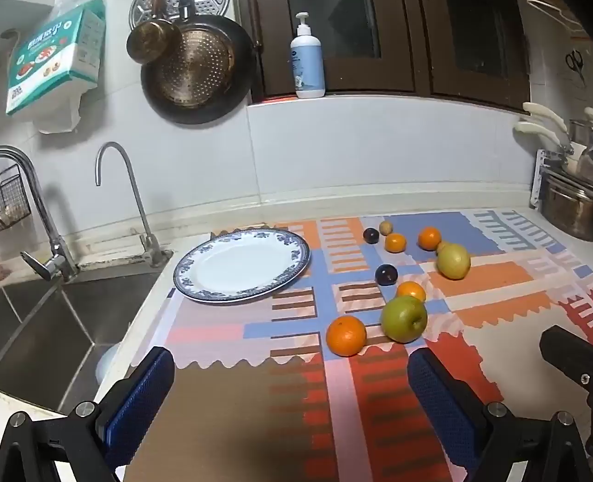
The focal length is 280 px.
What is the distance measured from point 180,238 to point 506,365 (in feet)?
2.037

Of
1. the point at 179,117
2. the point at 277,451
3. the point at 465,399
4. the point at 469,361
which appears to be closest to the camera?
the point at 465,399

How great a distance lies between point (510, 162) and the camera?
55.6cm

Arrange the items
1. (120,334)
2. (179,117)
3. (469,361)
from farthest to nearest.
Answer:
(120,334) > (179,117) > (469,361)

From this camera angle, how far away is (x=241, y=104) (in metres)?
0.498

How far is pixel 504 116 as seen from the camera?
50.3cm

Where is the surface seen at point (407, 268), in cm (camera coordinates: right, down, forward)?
(16.5, 3.8, 39.7)

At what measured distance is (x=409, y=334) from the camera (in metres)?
0.257

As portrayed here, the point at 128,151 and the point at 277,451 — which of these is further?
the point at 128,151

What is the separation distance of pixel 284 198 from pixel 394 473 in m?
0.520

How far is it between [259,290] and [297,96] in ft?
1.324

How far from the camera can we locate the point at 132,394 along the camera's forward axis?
6.6 cm

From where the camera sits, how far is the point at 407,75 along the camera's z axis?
0.533 meters

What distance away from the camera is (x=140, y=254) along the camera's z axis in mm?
552

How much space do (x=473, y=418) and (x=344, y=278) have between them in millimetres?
335

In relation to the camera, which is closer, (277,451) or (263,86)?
(277,451)

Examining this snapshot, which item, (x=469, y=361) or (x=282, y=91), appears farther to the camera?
(x=282, y=91)

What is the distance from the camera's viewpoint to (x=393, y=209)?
1.940 feet

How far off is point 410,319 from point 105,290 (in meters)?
0.590

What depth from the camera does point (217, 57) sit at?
0.413 metres

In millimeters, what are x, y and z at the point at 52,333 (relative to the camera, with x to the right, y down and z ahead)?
(-568, 196, 450)

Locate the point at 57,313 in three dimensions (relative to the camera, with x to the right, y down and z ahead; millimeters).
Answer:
(-568, 154, 478)

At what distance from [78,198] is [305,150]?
0.560m
